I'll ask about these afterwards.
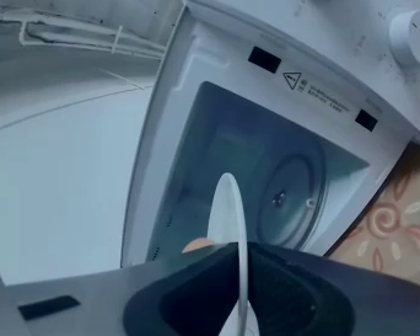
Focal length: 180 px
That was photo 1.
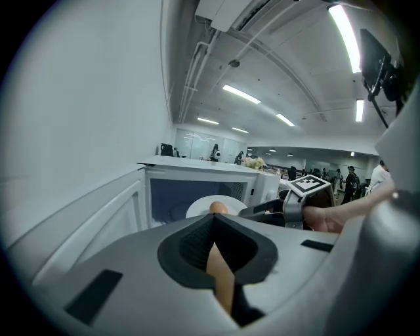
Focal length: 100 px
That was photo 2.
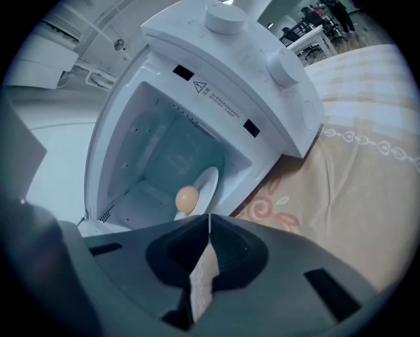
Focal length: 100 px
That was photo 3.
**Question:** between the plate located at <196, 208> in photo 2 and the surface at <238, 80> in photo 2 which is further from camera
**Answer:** the surface at <238, 80> in photo 2

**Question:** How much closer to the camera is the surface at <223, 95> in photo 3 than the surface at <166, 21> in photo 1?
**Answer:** 152.5 inches

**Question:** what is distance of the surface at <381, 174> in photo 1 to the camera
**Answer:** 5.6 inches

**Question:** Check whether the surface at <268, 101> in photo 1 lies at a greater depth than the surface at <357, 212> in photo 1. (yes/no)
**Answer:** no

